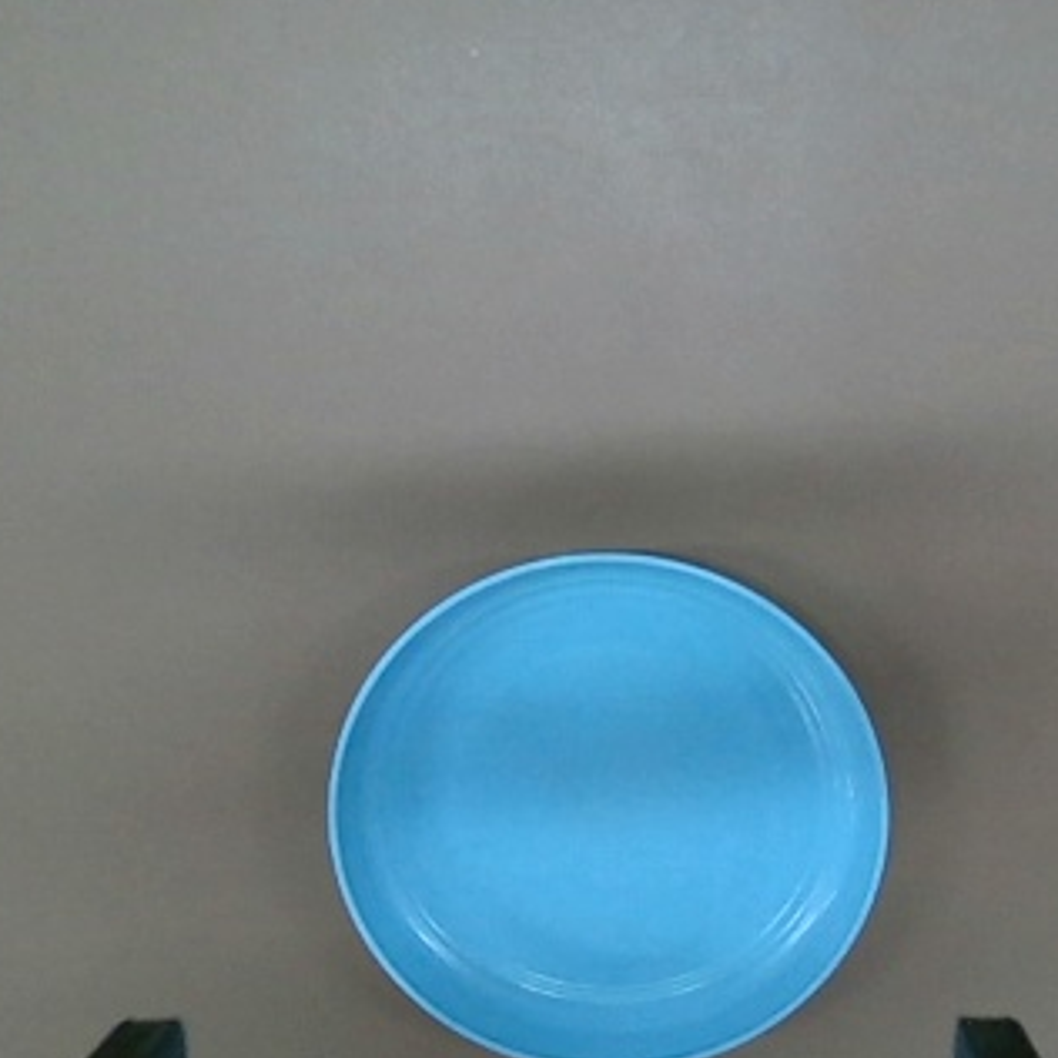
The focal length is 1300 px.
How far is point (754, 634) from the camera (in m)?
0.46
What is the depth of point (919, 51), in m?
0.43
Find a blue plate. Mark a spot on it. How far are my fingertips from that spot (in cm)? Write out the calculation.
Where the fingertips would meet: pixel (575, 1047), depth ≈ 16.4 cm
Blue plate: pixel (614, 811), depth ≈ 47.6 cm
Ahead = object depth − fingertip depth = 47.6 − 16.4 = 31.2 cm
Right of the fingertips ≈ -0.5 cm
Down from the fingertips ≈ 3.1 cm
Straight-line distance = √(ahead² + right² + down²) = √(31.2² + (-0.5)² + 3.1²) = 31.4 cm
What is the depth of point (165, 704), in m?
0.47
